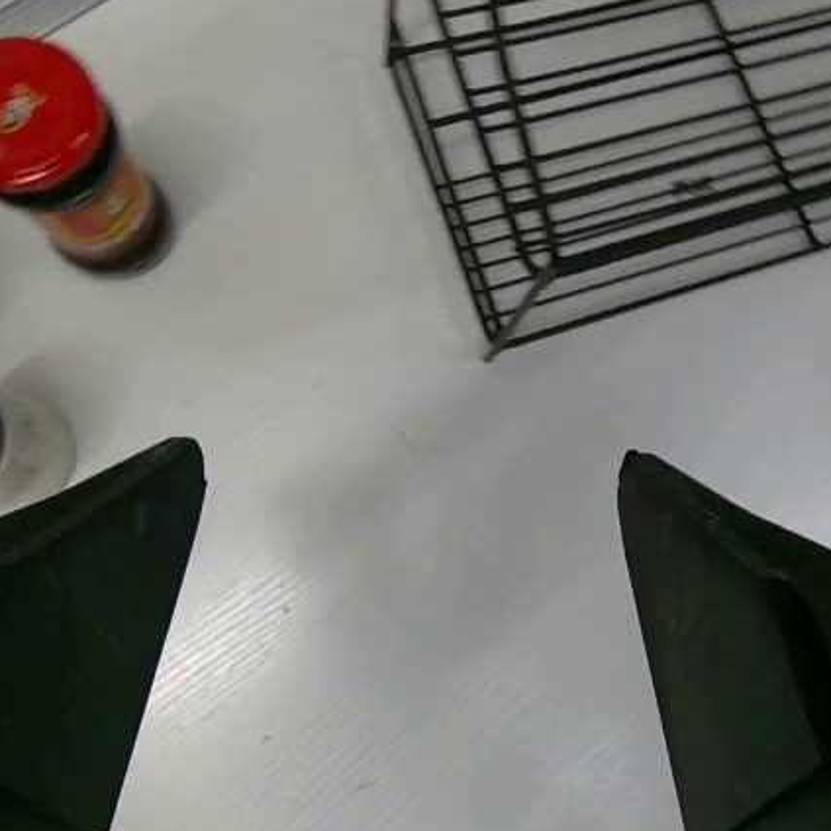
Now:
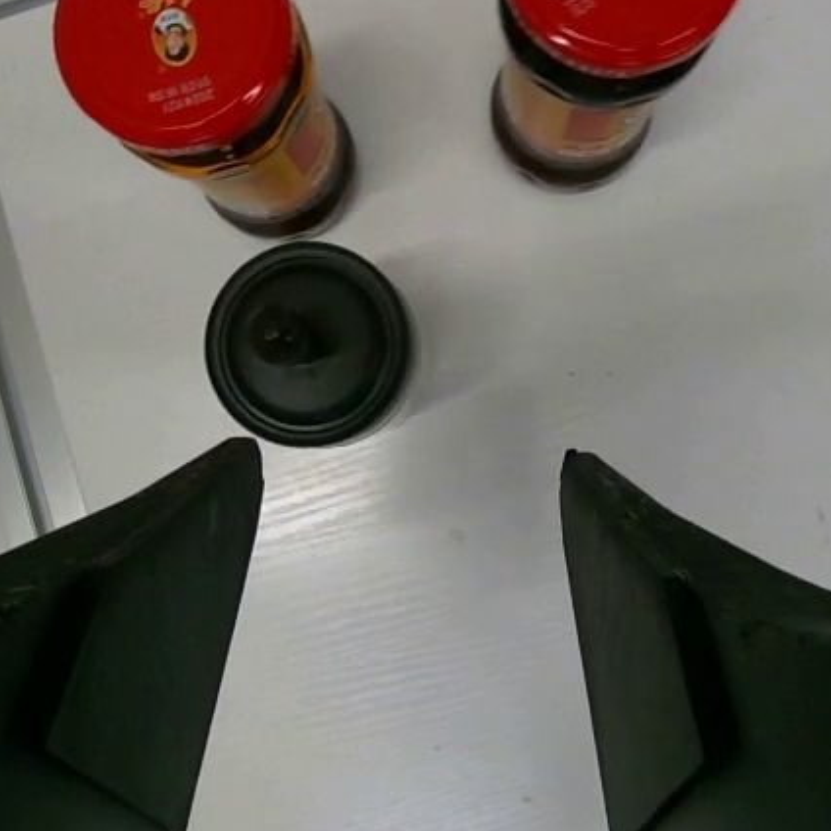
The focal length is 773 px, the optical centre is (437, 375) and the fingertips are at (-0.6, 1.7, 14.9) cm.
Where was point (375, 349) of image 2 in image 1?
out of view
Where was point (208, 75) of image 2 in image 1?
out of view
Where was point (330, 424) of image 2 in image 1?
out of view
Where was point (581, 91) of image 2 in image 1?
[51, 202]
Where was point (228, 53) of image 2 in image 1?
out of view
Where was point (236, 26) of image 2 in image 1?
out of view
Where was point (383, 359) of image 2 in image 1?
out of view
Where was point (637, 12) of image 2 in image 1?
[43, 139]
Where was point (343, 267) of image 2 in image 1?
out of view
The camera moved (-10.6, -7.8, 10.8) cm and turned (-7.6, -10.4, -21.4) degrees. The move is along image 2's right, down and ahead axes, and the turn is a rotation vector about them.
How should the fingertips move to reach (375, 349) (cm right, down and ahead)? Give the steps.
Match in image 1: out of view, so can't triangulate
Depth ≈ 22.6 cm
Right of the camera = (x - centre x) * depth / focal length = (375 - 437) * 22.6 / 773 = -1.8 cm
Down from the camera = (y - centre y) * depth / focal length = (349 - 375) * 22.6 / 773 = -0.8 cm
From the fingertips = (right, down, depth) - fingertips = (-1.8, -0.8, 22.6) - (-0.6, 1.7, 14.9) = (-1.2, -2.5, 7.7) cm
Between the fingers? no
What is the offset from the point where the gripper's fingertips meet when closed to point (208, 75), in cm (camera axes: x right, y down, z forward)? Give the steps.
Match in image 1: out of view, so can't triangulate
Depth ≈ 20.4 cm
Right of the camera = (x - centre x) * depth / focal length = (208 - 437) * 20.4 / 773 = -6.0 cm
Down from the camera = (y - centre y) * depth / focal length = (75 - 375) * 20.4 / 773 = -7.9 cm
From the fingertips = (right, down, depth) - fingertips = (-6.0, -7.9, 20.4) - (-0.6, 1.7, 14.9) = (-5.4, -9.6, 5.5) cm
Between the fingers? no
